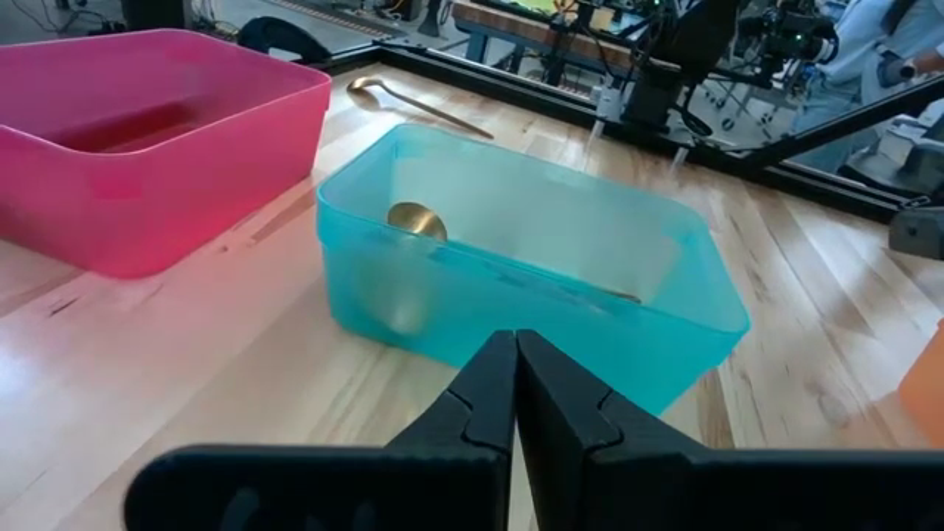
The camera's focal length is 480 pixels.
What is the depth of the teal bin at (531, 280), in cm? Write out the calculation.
True span ≈ 17.3 cm
Edge pixels: (317, 207), (742, 336)
Span in pixels = √((742 − 317)² + (336 − 207)²) = 444 px
Depth = focal length × true span / span in pixels = 480 × 17.3 / 444 = 18.7 cm
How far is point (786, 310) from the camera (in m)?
0.348
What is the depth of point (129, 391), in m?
0.179
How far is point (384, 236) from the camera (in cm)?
18.8
